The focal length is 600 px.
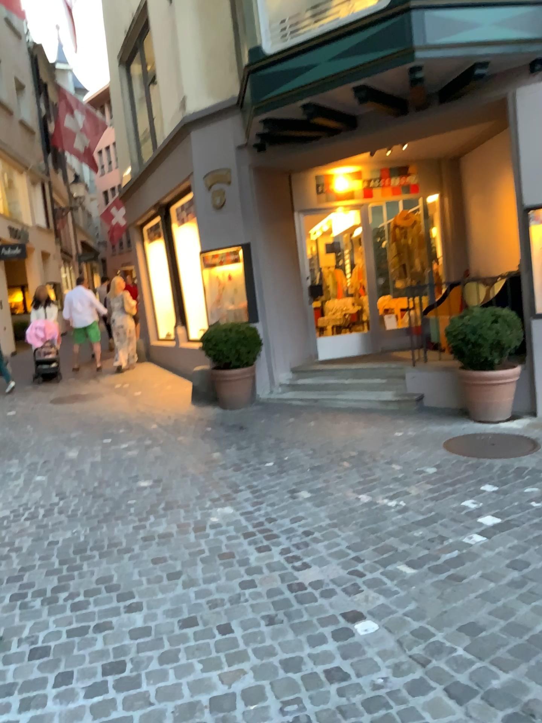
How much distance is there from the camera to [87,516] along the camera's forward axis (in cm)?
396

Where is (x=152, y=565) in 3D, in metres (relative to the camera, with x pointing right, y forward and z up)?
(-0.61, 3.15, -1.11)

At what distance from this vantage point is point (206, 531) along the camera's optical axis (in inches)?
140

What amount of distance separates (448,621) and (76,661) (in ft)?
4.87

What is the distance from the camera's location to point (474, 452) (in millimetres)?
4711

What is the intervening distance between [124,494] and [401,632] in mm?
2557

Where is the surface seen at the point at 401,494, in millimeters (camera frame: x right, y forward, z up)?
(852, 3912, -914)

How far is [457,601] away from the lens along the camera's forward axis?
2.56m

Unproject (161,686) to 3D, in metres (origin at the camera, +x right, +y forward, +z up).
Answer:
(-0.39, 2.17, -1.20)

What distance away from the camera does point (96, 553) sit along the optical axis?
3352 mm

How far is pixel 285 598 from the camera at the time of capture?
2.71 m

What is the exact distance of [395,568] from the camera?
9.53 ft

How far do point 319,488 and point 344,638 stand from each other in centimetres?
179

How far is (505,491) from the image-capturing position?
3814 mm

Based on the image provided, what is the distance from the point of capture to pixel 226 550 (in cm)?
327
